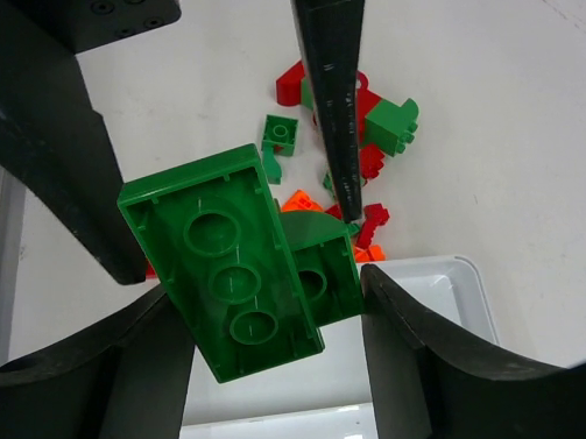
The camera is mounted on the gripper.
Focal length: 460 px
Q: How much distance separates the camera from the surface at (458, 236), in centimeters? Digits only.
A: 43.8
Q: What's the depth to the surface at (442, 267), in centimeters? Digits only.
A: 39.3
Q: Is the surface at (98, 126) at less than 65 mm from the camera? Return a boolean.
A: False
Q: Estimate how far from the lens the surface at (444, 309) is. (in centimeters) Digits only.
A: 40.1
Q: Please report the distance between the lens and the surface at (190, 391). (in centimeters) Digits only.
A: 35.3
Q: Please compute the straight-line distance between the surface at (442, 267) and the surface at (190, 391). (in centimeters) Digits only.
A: 22.9
